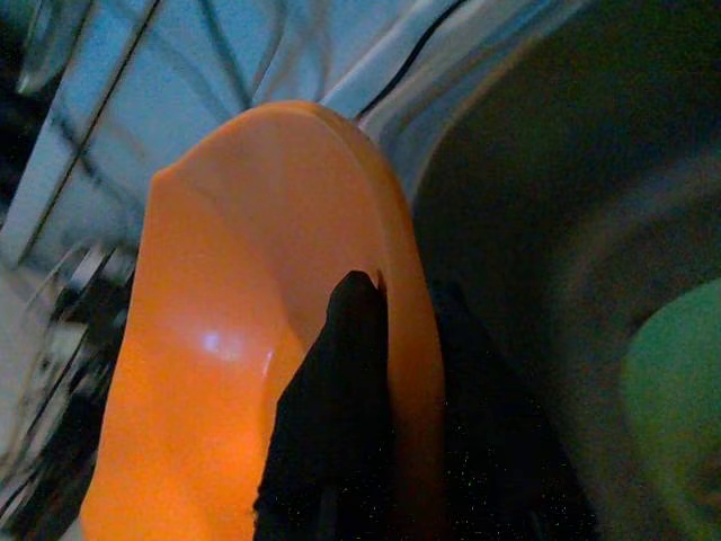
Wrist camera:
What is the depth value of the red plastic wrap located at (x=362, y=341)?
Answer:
No red plastic wrap in this image
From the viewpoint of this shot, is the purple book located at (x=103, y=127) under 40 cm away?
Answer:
No purple book in this image
How much distance separates the camera from pixel (x=73, y=196)?
Answer:
About 57.9 cm
Locate a bowl with one point.
Answer:
(x=227, y=339)
